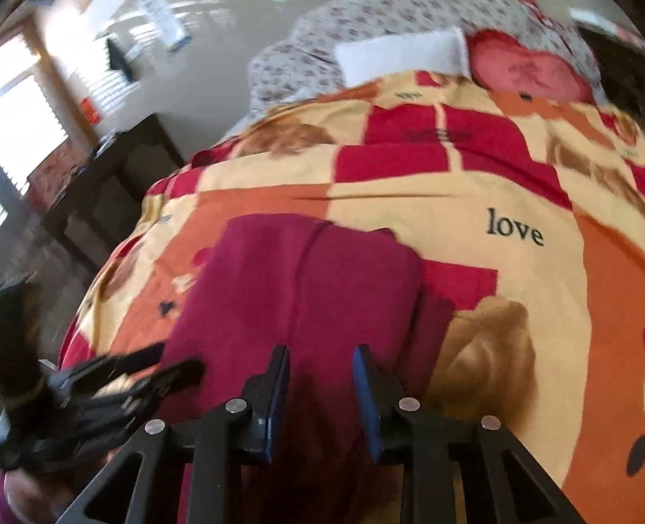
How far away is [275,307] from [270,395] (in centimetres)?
9.7

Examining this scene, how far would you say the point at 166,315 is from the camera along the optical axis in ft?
0.95

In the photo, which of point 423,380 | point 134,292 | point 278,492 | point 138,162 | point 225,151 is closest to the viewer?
point 278,492

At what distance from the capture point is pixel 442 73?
437 millimetres

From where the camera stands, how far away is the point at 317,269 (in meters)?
0.18

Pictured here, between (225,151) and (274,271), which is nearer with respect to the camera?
(274,271)

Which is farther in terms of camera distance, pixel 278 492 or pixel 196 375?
pixel 196 375

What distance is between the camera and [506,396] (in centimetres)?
13.0

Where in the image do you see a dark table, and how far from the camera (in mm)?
[111, 191], 1769 mm

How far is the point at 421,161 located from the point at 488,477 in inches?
10.36

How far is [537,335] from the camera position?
5.70 inches

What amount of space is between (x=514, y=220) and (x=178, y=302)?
0.37 m

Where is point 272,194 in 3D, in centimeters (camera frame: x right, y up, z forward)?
(-6.4, 8.7, 34.0)

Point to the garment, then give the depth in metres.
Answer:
(306,280), 0.175 metres

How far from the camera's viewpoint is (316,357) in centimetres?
14.2

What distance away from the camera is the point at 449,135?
34.5 centimetres

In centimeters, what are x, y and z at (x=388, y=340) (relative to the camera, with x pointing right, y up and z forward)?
(3.4, -4.0, 13.4)

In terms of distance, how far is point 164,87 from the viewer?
1.22 metres

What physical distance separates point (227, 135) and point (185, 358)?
0.95 m
